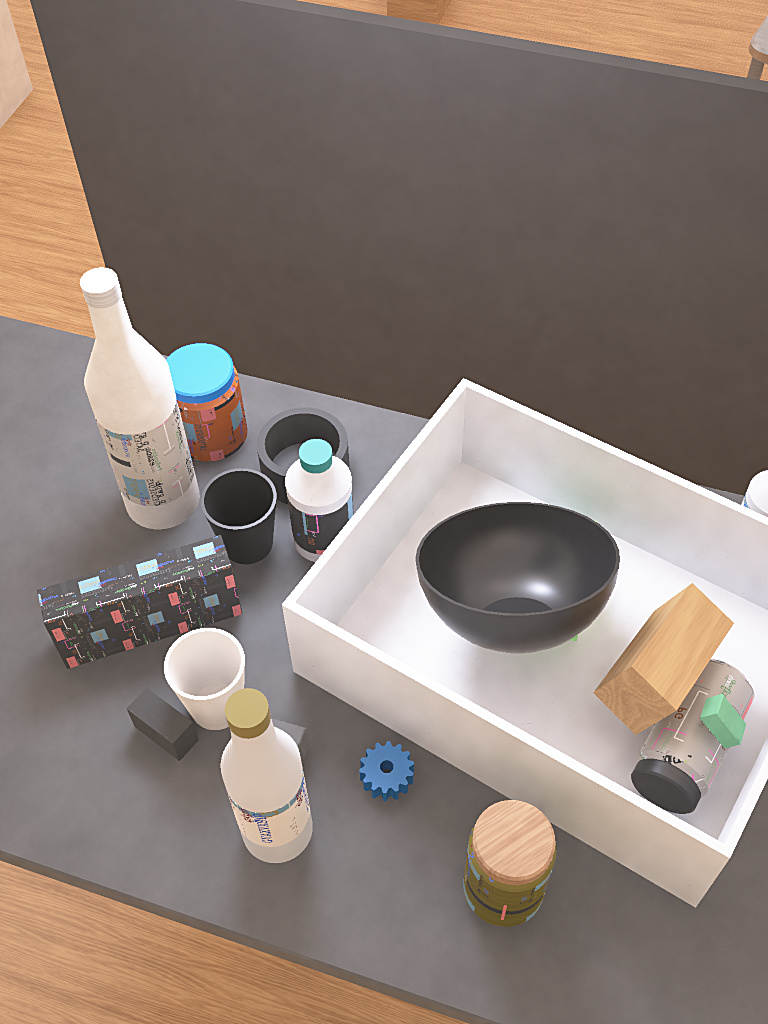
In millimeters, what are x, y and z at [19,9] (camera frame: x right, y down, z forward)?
(-1044, -1439, 3268)

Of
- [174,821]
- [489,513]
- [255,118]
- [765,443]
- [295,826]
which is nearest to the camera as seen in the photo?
[295,826]

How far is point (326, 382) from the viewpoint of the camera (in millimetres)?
1809

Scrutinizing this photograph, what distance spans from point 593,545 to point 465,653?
0.513 feet

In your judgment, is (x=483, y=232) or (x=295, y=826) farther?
(x=483, y=232)

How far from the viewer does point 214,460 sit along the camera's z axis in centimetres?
119.2

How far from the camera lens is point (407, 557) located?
44.18 inches

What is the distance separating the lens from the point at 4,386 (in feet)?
4.153

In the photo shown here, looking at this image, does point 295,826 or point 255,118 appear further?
point 255,118

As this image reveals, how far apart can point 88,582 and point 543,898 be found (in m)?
0.475

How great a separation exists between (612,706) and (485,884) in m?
0.193

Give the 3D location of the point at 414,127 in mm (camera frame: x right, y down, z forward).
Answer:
(37, -462, 1372)

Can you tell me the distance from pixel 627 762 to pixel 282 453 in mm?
474

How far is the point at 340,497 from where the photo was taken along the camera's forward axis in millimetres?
1051

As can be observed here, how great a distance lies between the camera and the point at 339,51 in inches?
52.05

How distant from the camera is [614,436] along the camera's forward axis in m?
1.692

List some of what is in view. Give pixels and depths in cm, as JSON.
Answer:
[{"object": "jar", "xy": [509, 863], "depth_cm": 83.1}, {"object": "bottle", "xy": [318, 498], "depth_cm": 104.4}]

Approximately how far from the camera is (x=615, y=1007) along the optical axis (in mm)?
881
